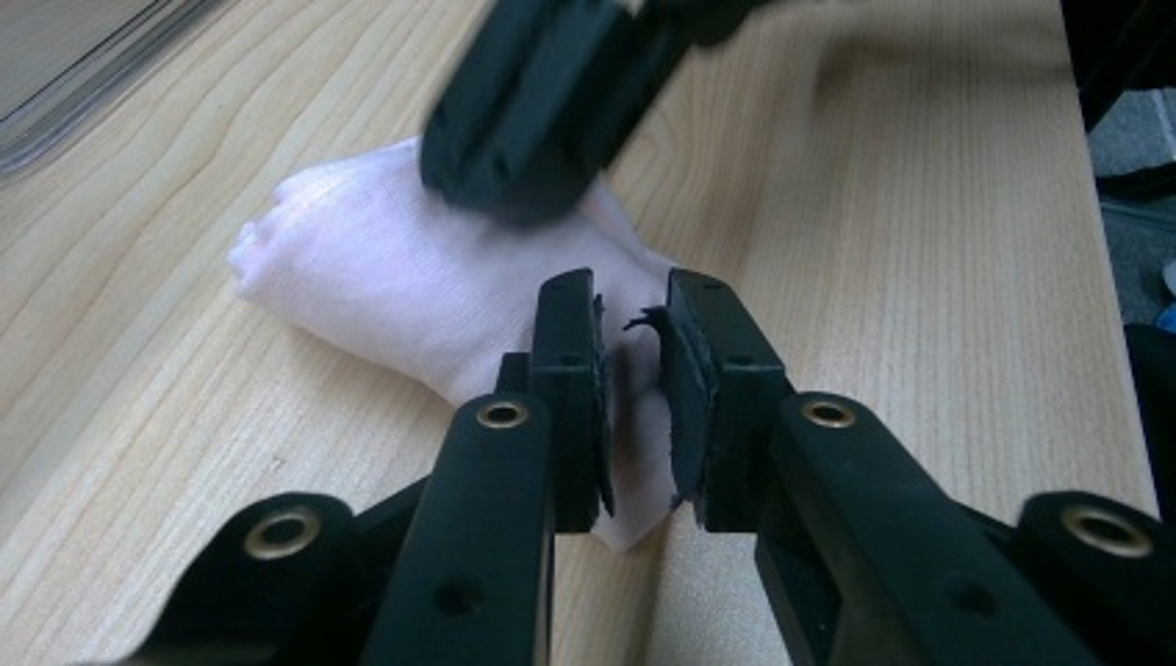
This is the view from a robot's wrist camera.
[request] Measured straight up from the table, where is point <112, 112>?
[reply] roughly 0mm
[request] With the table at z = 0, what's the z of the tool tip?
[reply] roughly 17mm
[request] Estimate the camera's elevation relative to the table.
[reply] roughly 112mm
